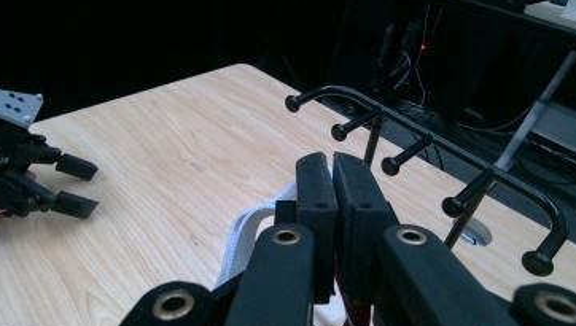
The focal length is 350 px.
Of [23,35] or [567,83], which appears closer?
[23,35]

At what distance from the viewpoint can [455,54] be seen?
161.3cm

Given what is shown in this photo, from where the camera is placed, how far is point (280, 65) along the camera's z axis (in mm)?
1631

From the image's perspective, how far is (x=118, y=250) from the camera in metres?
0.366

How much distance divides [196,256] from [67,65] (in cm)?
106.3

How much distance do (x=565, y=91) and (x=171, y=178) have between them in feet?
5.450

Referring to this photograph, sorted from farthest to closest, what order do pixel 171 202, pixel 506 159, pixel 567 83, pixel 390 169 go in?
1. pixel 506 159
2. pixel 567 83
3. pixel 171 202
4. pixel 390 169

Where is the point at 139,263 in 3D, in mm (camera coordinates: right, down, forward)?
(-152, 103, 356)

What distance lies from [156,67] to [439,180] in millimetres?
1202

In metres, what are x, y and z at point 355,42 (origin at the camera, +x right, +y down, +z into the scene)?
(0.305, -0.543, 1.554)

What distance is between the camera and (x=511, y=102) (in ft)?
5.780

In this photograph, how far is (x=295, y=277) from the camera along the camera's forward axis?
60 mm

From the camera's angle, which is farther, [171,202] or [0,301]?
[171,202]

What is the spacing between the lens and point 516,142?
1.471 metres

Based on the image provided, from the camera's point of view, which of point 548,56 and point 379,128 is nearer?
point 379,128

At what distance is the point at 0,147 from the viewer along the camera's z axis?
0.334 m

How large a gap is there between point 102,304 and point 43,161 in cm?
18.9

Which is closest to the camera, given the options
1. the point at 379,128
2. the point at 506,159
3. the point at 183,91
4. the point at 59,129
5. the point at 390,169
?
the point at 390,169

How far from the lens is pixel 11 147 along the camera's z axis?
34.3 centimetres

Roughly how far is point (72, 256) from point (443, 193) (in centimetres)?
46.0

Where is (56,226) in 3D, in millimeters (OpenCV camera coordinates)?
(-253, 70, 384)

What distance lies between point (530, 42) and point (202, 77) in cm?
168.5

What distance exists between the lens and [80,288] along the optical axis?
1.083 feet
